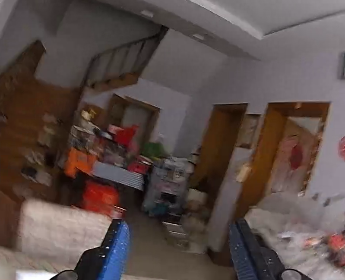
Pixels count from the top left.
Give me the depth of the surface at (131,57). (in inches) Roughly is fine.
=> 201 inches.
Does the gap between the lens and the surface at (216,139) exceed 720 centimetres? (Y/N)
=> N.
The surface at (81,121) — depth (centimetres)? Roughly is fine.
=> 309 centimetres.
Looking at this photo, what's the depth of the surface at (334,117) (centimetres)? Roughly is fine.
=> 217 centimetres.
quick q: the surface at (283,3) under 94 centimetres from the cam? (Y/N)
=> N.
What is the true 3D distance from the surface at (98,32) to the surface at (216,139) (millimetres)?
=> 3090 millimetres.
